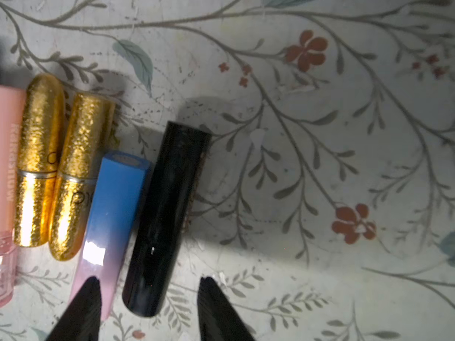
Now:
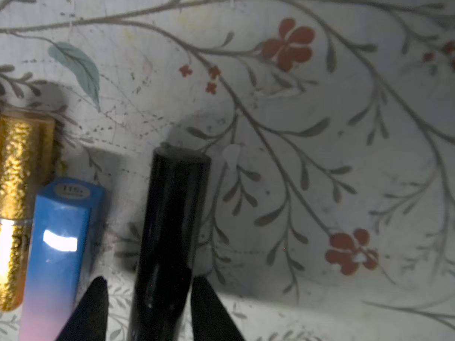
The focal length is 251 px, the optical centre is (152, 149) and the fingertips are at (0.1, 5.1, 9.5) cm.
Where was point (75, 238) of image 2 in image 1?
[132, 195]
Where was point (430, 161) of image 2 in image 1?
[418, 149]
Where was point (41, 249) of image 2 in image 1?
[102, 204]
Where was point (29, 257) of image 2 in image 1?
[90, 212]
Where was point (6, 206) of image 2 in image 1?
[76, 167]
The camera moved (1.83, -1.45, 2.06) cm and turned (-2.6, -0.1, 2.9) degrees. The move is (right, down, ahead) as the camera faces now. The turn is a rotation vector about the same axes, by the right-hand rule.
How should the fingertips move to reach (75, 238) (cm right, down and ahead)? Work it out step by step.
Match in image 1: (132, 195)
Lens distortion: small
Without the rotation = (132, 195) rotated by (2.6, 0.1, -2.9) degrees = (135, 184)
Disparity in x = 135 − 75 = 60 px
Pixels from centre = 135 − 152 = -17 px
Depth = (focal length × move right − pixels from centre × move ahead) / disparity = (251 × 1.83 − (-17) × 2.06) / 60 = (459.33 − (-35.02)) / 60 = 494.35 / 60 = 8.2 cm
Right of the camera ≈ -2.5 cm
Down from the camera ≈ 2.7 cm
Offset = (right, down, depth) − fingertips = (-2.5, 2.7, 8.2) − (0.1, 5.1, 9.5) = (-2.6, -2.4, -1.3) cm
Between the fingers? no
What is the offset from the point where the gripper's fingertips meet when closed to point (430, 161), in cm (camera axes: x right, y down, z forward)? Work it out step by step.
Match in image 1: (418, 149)
Lens distortion: small
Without the rotation = (418, 149) rotated by (2.6, 0.1, -2.9) degrees = (419, 124)
Disparity in y = 124 − 161 = -37 px
Pixels from centre = 124 − 149 = -25 px
Depth = (focal length × move down − pixels from centre × move ahead) / disparity = (251 × (-1.45) − (-25) × 2.06) / (-37) = (-363.95 − (-51.5)) / (-37) = -312.45 / (-37) = 8.4 cm
Right of the camera = (x − centre x) × depth / focal length = (430 − 152) × 8.4 / 251 = 9.3 cm
Down from the camera = (y − centre y) × depth / focal length = (161 − 149) × 8.4 / 251 = 0.4 cm
Offset = (right, down, depth) − fingertips = (9.3, 0.4, 8.4) − (0.1, 5.1, 9.5) = (9.2, -4.7, -1.1) cm
Between the fingers? no
